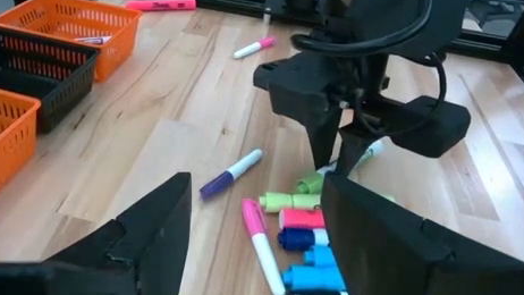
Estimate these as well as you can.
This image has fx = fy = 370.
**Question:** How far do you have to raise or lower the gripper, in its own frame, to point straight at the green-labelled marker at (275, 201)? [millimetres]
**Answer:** down 120

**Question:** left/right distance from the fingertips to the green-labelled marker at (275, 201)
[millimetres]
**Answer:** right 33

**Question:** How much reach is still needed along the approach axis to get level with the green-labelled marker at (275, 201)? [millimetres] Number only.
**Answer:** 191

